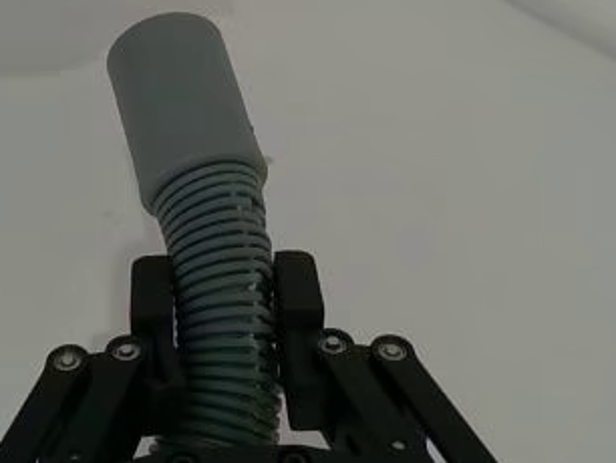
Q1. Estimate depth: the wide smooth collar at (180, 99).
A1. Around 16.4 centimeters

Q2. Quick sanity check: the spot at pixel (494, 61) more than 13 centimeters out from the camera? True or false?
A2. True

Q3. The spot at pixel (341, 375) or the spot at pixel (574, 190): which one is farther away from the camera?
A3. The spot at pixel (574, 190)

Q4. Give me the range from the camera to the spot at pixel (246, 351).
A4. Around 16.1 centimeters

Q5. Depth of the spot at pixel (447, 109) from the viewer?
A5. Around 28.1 centimeters

